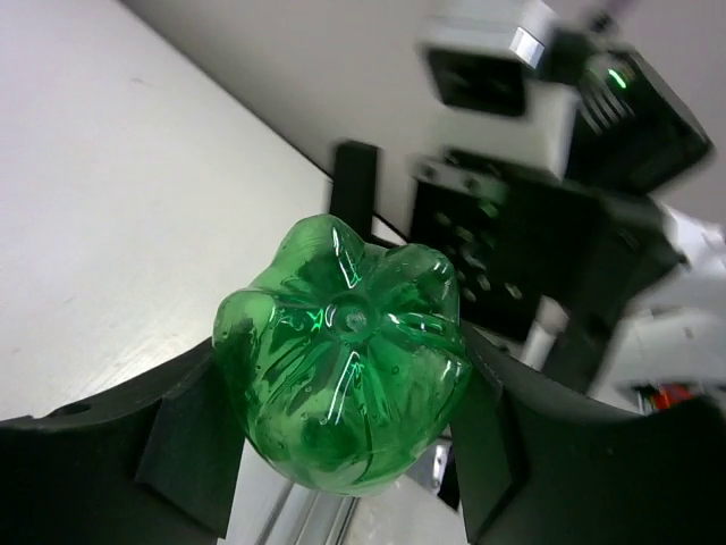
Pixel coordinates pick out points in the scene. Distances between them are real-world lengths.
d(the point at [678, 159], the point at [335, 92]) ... 55 cm
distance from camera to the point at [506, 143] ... 19 cm
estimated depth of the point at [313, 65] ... 65 cm
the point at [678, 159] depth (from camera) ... 20 cm
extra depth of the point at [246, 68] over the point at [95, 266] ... 25 cm
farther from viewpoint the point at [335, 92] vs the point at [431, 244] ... the point at [335, 92]
